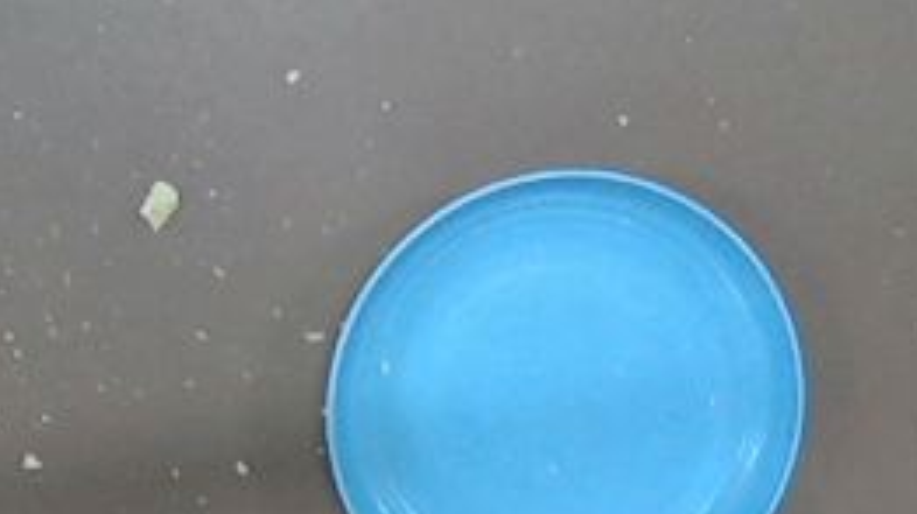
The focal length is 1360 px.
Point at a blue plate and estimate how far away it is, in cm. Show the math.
Pixel: (568, 375)
Endpoints: (327, 405), (803, 405)
Size in the image = 803 - 327 = 476 px
Real size ≈ 20.0 cm
Depth = focal length × real size / size in the image = 1360 × 20.0 / 476 = 57.1 cm
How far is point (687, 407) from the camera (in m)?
0.582
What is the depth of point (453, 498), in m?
0.585
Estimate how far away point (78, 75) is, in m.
0.552
